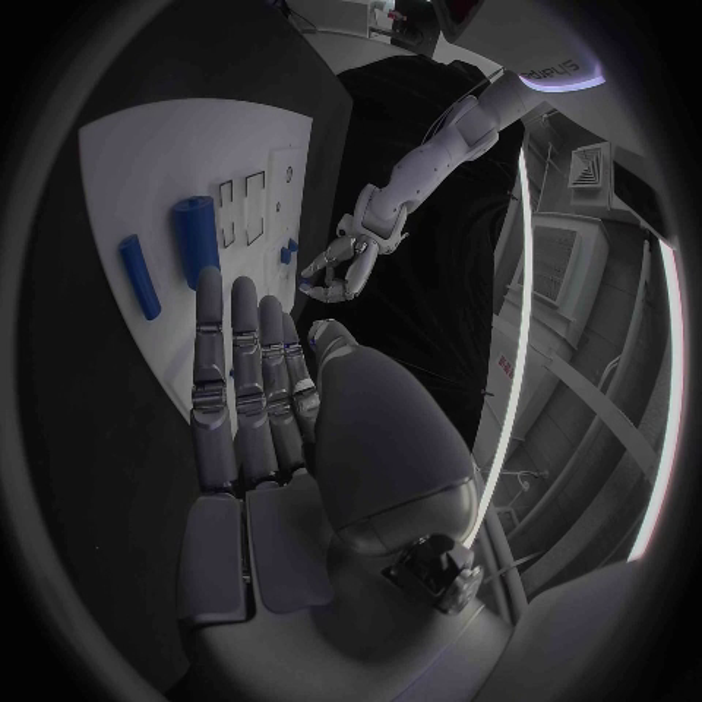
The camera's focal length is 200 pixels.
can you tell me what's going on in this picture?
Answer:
a fisheye view shows a robot hand in the foreground and another robot arm near a white board with blue pieces on it, with black fabric behind and a ceiling with bright lights off to the side.
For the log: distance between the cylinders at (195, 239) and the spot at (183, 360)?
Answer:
Just about 9.8 centimeters.
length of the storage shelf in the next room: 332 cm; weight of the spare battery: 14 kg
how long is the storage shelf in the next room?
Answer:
332 cm
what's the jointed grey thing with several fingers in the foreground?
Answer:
a robot hand
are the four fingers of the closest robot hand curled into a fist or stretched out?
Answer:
stretched out
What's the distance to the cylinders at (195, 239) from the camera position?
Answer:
The depth is 11.8 centimeters.
